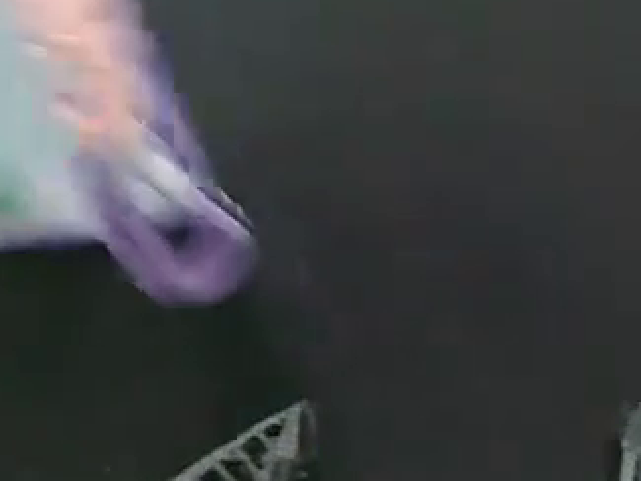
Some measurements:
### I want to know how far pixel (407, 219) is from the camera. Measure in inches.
11.9

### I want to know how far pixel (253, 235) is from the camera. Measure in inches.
11.9

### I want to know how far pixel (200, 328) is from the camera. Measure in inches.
11.2

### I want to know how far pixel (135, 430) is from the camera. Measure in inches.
10.5

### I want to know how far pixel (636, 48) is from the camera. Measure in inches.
13.3

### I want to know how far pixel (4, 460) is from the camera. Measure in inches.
10.4

